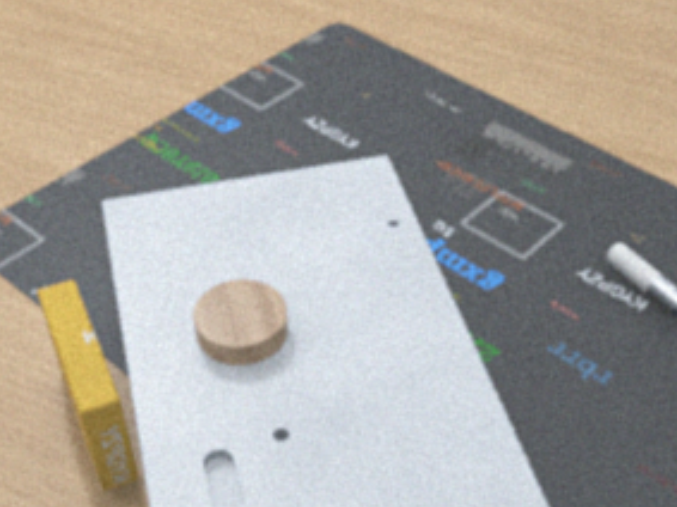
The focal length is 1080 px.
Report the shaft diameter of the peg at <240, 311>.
roughly 0.03 metres
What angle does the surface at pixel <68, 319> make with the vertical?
roughly 90°
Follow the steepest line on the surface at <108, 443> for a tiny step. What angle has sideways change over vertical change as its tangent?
roughly 0°
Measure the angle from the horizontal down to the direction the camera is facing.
roughly 43°
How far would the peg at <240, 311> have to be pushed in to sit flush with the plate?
roughly 0.01 metres
